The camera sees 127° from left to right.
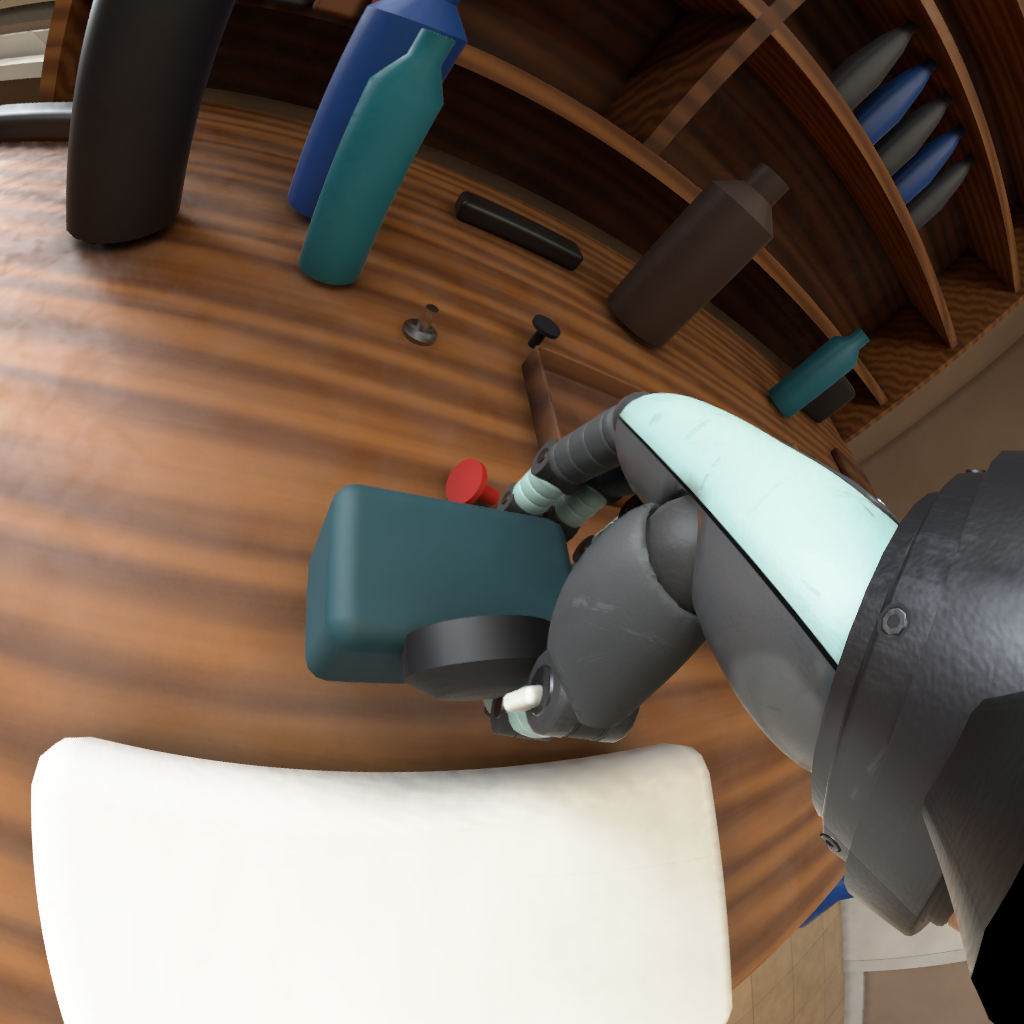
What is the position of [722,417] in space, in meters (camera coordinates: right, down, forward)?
(0.043, -0.019, 0.087)

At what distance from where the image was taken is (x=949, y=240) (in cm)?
72.9

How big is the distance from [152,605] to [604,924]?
0.716 feet

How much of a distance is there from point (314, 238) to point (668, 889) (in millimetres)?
425

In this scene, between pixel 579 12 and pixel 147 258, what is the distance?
0.732 m

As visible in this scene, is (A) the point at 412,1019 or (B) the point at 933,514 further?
(A) the point at 412,1019

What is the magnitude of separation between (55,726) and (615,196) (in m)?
1.016

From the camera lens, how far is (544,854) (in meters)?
0.128

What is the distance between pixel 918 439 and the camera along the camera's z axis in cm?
160.2

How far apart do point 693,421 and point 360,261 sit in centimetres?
30.5

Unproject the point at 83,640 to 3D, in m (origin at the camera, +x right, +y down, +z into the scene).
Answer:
(-0.173, 0.052, 0.125)

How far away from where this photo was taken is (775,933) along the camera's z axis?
20.6 centimetres

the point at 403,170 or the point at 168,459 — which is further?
the point at 403,170

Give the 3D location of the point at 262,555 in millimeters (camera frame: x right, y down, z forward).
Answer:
(-114, 20, 190)

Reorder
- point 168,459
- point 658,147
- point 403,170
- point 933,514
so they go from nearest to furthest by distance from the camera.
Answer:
point 933,514, point 168,459, point 403,170, point 658,147

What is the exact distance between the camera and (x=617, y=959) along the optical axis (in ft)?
0.369

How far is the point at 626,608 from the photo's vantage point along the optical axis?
3.02 inches

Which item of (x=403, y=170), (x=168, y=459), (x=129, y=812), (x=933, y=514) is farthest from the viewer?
(x=403, y=170)

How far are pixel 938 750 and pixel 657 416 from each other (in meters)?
0.086

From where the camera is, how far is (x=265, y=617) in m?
0.177

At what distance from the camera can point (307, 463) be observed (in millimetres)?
225

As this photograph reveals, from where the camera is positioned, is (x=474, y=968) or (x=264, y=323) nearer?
(x=474, y=968)

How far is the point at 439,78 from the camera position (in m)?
0.192
